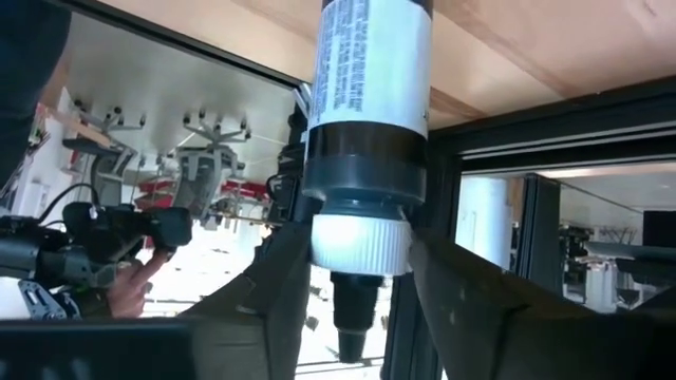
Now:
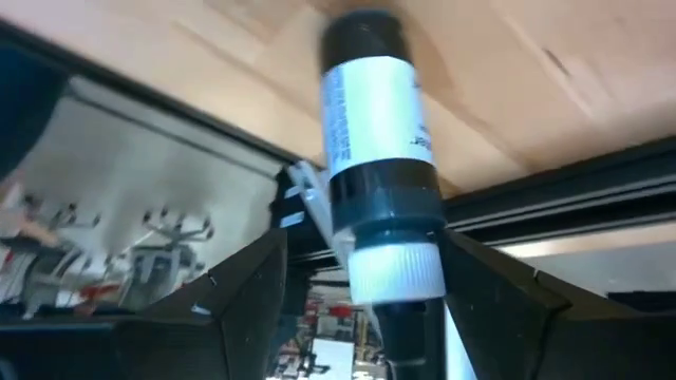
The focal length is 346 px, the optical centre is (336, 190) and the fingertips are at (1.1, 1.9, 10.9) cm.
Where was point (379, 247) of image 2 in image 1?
[343, 217]
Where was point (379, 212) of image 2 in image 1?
[347, 181]
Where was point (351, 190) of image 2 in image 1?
[325, 148]
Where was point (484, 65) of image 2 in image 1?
out of view
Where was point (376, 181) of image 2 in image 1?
[350, 144]
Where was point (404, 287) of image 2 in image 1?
[365, 264]
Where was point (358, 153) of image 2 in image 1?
[338, 109]
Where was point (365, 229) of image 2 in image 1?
[333, 194]
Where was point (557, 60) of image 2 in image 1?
out of view
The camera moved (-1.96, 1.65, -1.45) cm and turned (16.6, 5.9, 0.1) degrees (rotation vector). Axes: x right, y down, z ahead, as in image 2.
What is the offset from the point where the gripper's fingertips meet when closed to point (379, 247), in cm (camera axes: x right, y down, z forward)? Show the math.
In image 1: (343, 217)
Lens distortion: small
Without the rotation = (343, 217) rotated by (-16.6, -5.9, -0.1) degrees = (306, 324)
Parallax in y = 324 - 247 = 77 px
Pixels from centre = 324 - 190 = 134 px
Depth = (focal length * move down - pixels from centre * move ahead) / parallax = (346 * 1.65 - 134 * (-1.45)) / 77 = (570.9 - (-194.3)) / 77 = 765.2 / 77 = 9.9 cm
Right of the camera = (x - centre x) * depth / focal length = (379 - 336) * 9.9 / 346 = 1.2 cm
Down from the camera = (y - centre y) * depth / focal length = (247 - 190) * 9.9 / 346 = 1.6 cm
Offset = (right, down, depth) - fingertips = (1.2, 1.6, 9.9) - (1.1, 1.9, 10.9) = (0.1, -0.3, -1.0) cm
If I closed now, would that point be between the fingertips? yes
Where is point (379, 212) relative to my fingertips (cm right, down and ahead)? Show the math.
In image 1: (347, 181)
Lens distortion: small
Without the rotation = (347, 181) rotated by (-16.6, -5.9, -0.1) degrees = (311, 284)
Parallax in y = 284 - 212 = 72 px
Pixels from centre = 284 - 190 = 94 px
Depth = (focal length * move down - pixels from centre * move ahead) / parallax = (346 * 1.65 - 94 * (-1.45)) / 72 = (570.9 - (-136.3)) / 72 = 707.2 / 72 = 9.8 cm
Right of the camera = (x - centre x) * depth / focal length = (379 - 336) * 9.8 / 346 = 1.2 cm
Down from the camera = (y - centre y) * depth / focal length = (212 - 190) * 9.8 / 346 = 0.6 cm
Offset = (right, down, depth) - fingertips = (1.2, 0.6, 9.8) - (1.1, 1.9, 10.9) = (0.1, -1.3, -1.1) cm
If I closed now, would that point be between the fingertips? maybe
